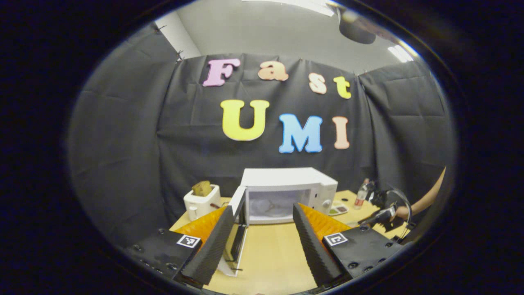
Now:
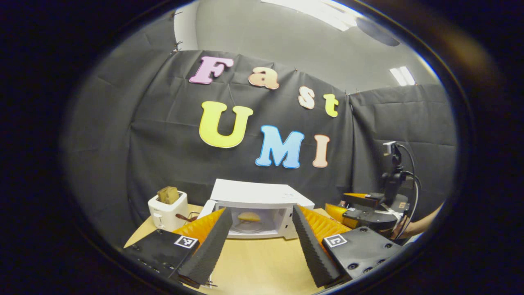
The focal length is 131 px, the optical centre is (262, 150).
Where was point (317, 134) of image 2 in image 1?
[334, 116]
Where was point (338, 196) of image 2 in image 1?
[363, 175]
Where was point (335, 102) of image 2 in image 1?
[346, 84]
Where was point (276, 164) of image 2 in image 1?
[299, 149]
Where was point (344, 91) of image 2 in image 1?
[353, 72]
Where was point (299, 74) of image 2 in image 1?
[305, 63]
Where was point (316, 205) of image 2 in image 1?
[339, 186]
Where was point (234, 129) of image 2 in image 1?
[255, 122]
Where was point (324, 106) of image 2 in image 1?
[336, 89]
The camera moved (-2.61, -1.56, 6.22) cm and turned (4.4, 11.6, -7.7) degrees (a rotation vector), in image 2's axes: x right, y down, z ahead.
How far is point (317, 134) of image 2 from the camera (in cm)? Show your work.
Match in image 1: (334, 116)
Lens distortion: too large to triangulate
Estimated depth ≈ 107.5 cm
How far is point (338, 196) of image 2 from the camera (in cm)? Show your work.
Match in image 1: (363, 175)
Lens distortion: too large to triangulate
Estimated depth ≈ 112.4 cm
